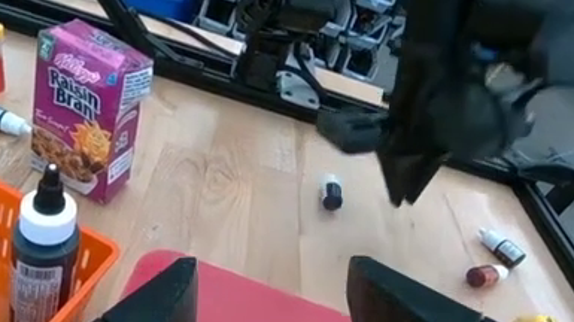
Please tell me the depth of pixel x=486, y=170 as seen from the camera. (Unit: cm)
66.1 cm

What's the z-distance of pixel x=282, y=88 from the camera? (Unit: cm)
61.7 cm

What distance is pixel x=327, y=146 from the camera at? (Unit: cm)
58.5 cm

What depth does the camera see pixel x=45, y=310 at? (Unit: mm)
249 mm

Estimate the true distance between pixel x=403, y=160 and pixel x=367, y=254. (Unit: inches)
3.6 in

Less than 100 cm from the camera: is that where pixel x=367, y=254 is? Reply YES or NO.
YES

